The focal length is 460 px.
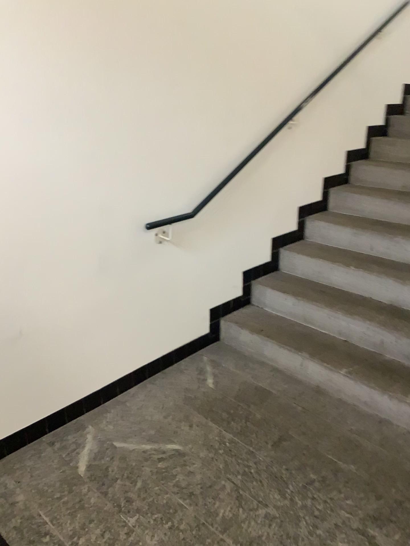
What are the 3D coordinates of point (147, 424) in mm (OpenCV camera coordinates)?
(-269, 748, 2162)

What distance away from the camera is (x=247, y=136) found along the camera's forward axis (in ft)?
8.69

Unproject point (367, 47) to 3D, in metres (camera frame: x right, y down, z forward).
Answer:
(1.21, -1.64, 3.38)

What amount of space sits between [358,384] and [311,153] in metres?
1.67

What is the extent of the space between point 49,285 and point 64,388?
522 mm

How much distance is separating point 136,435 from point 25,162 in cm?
128

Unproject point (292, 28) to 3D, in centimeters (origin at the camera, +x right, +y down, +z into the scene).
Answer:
(52, -141, 269)

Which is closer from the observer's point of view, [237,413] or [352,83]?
[237,413]

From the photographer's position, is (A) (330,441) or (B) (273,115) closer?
(A) (330,441)

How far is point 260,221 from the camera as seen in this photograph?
9.71 ft

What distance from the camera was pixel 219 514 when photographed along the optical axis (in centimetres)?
170

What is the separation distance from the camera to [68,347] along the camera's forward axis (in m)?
2.10

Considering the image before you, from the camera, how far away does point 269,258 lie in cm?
314

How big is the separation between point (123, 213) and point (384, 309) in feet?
5.10

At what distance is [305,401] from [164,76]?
172 centimetres

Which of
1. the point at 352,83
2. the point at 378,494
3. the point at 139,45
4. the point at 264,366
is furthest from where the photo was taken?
the point at 352,83

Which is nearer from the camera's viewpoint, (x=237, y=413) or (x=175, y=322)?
(x=237, y=413)

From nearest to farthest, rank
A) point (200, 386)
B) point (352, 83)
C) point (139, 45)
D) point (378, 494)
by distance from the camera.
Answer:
point (378, 494), point (139, 45), point (200, 386), point (352, 83)

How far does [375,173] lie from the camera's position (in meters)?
3.50

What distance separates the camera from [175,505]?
173 centimetres

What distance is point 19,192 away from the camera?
175 cm

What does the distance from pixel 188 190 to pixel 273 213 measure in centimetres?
84

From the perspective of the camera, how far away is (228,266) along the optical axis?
2822mm
